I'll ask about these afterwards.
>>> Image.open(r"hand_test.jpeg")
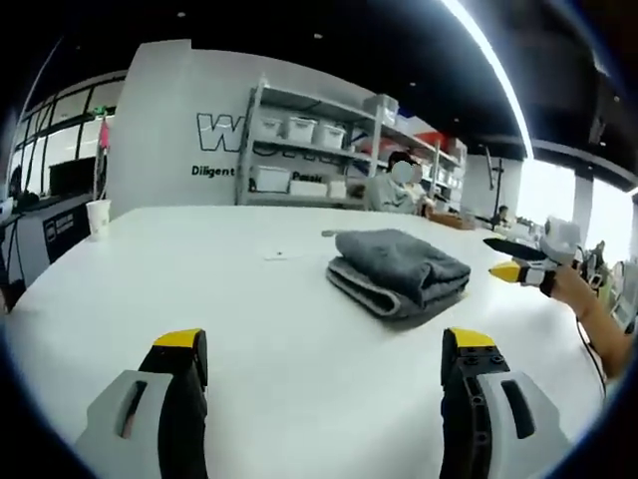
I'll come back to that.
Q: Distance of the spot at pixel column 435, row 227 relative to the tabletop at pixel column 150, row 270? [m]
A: roughly 1.20 m
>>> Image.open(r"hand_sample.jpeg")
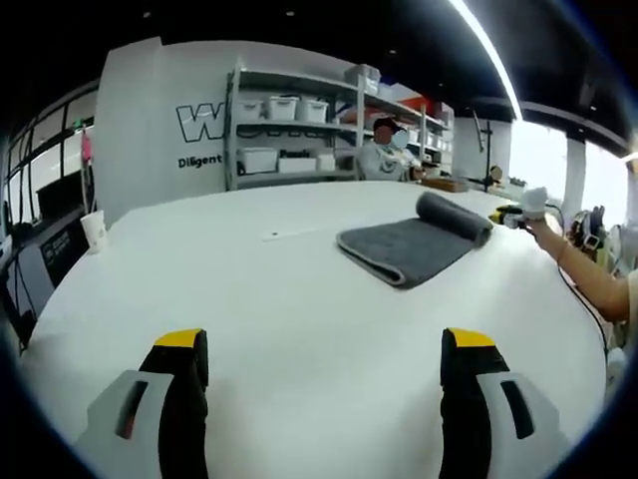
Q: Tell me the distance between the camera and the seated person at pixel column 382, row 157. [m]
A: 1.55 m.
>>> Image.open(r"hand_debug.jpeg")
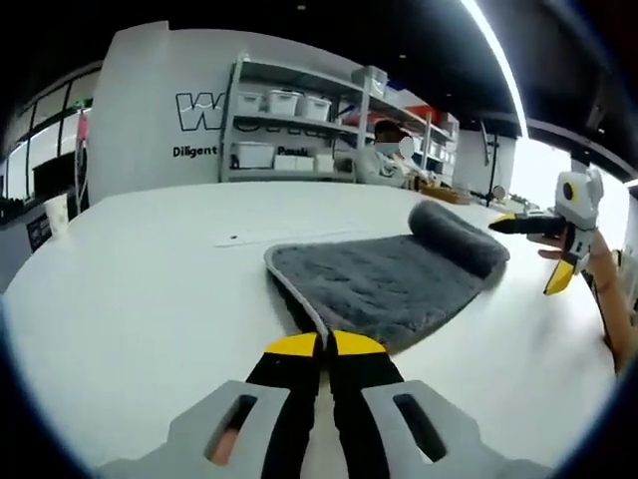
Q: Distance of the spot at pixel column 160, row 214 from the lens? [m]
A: Maybe 0.36 m.
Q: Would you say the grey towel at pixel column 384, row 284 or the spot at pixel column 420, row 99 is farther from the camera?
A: I think the spot at pixel column 420, row 99.
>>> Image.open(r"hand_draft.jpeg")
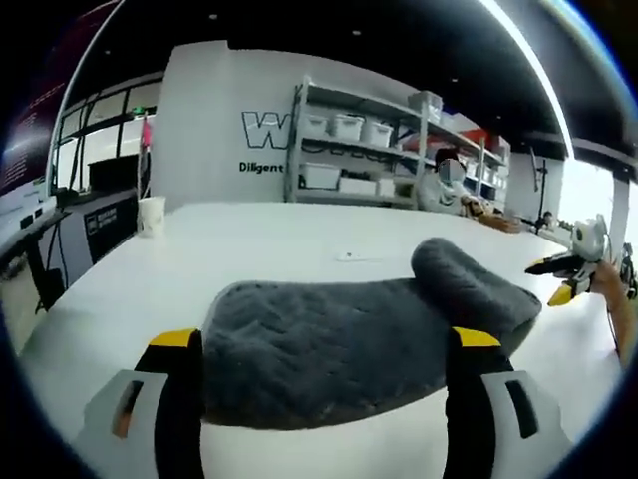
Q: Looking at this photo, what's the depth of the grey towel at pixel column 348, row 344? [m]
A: The depth is 0.16 m.
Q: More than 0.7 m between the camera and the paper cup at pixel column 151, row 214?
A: No.
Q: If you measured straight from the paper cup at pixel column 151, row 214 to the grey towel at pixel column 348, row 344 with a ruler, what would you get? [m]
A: Around 0.47 m, point to point.
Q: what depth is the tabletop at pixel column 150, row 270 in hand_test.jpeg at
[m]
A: Looks like 0.23 m.
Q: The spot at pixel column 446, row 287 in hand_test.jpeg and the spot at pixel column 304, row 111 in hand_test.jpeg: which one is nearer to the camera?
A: Closer: the spot at pixel column 446, row 287 in hand_test.jpeg
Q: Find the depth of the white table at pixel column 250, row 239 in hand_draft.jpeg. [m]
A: It's 0.43 m away.
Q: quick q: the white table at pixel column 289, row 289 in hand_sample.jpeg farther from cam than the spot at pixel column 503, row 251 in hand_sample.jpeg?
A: No.
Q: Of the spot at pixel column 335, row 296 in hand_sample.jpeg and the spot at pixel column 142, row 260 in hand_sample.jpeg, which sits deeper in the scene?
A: The spot at pixel column 142, row 260 in hand_sample.jpeg sits farther back.
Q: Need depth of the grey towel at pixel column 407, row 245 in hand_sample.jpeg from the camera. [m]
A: Looks like 0.32 m.
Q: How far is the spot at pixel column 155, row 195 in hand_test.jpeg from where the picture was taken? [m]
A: About 1.82 m from the camera.
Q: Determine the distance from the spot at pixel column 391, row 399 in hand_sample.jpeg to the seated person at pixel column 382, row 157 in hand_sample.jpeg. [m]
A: Around 1.69 m.
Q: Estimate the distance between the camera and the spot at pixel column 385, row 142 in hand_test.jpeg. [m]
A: The camera is 3.24 m from the spot at pixel column 385, row 142 in hand_test.jpeg.
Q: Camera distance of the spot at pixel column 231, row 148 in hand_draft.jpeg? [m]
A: 2.13 m from the camera.
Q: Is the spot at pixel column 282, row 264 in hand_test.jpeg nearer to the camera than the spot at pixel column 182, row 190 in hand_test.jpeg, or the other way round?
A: Pretty sure it's the spot at pixel column 282, row 264 in hand_test.jpeg.
